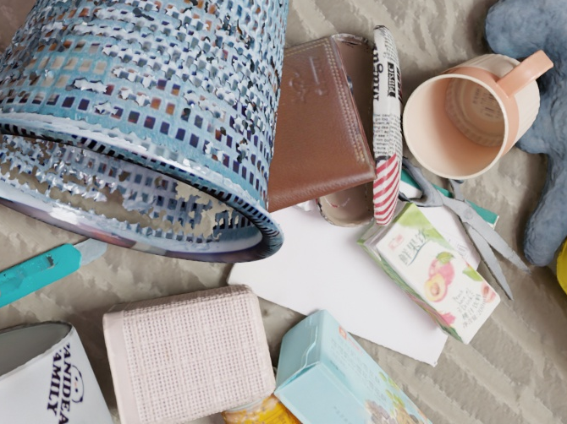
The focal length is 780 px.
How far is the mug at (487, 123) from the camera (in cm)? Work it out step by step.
Endpoints: (404, 139), (553, 64)
True size ≈ 13.3 cm
Size in the image = √((553 − 404)² + (139 − 64)²) = 167 px
Distance from the camera = focal length × true size / size in the image = 780 × 13.3 / 167 = 62.1 cm
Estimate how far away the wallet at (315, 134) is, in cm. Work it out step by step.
Endpoints: (320, 37), (320, 197)
True size ≈ 12.4 cm
Size in the image = 197 − 37 = 160 px
Distance from the camera = focal length × true size / size in the image = 780 × 12.4 / 160 = 60.5 cm
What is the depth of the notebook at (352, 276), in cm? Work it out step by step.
Endpoints: (235, 264), (445, 346)
True size ≈ 19.5 cm
Size in the image = √((445 − 235)² + (346 − 264)²) = 225 px
Distance from the camera = focal length × true size / size in the image = 780 × 19.5 / 225 = 67.6 cm
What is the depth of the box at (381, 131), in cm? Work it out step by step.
Endpoints: (392, 35), (332, 224)
True size ≈ 15.9 cm
Size in the image = √((392 − 332)² + (224 − 35)²) = 198 px
Distance from the camera = focal length × true size / size in the image = 780 × 15.9 / 198 = 62.6 cm
